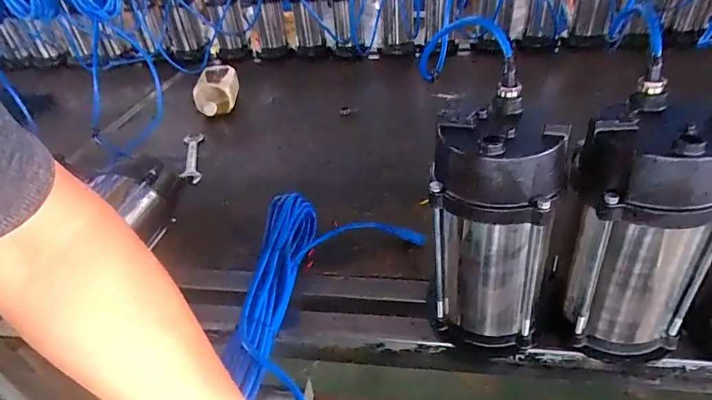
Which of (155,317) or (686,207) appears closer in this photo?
(155,317)

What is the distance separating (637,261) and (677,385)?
0.662ft

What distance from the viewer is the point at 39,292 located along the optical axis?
273 mm

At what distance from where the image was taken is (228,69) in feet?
3.522

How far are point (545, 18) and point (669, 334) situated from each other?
3.418 feet

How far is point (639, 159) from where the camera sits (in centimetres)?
33.8

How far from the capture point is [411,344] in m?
0.507

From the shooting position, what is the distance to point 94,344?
28.9 cm

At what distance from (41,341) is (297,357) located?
1.056 ft

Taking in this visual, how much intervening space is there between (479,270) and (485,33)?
88.8cm

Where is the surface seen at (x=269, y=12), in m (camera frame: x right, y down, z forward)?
(-0.247, -0.535, 1.208)

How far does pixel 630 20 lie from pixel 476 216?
0.870 meters

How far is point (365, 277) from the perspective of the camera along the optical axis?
23.27 inches

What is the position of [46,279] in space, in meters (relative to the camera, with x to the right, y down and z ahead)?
(-0.198, 0.051, 0.272)

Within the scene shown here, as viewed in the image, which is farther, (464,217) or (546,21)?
(546,21)

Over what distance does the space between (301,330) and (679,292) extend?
409 millimetres

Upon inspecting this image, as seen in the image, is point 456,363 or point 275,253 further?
point 275,253

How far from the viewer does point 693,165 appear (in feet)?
1.060

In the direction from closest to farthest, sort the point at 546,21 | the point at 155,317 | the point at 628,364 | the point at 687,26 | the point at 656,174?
the point at 155,317 → the point at 656,174 → the point at 628,364 → the point at 687,26 → the point at 546,21

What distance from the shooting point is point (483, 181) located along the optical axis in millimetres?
368

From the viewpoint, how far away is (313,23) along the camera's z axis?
1.155 m

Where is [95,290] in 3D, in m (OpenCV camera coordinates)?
(-0.173, 0.060, 0.282)

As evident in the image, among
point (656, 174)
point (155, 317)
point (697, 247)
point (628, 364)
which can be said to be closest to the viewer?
point (155, 317)
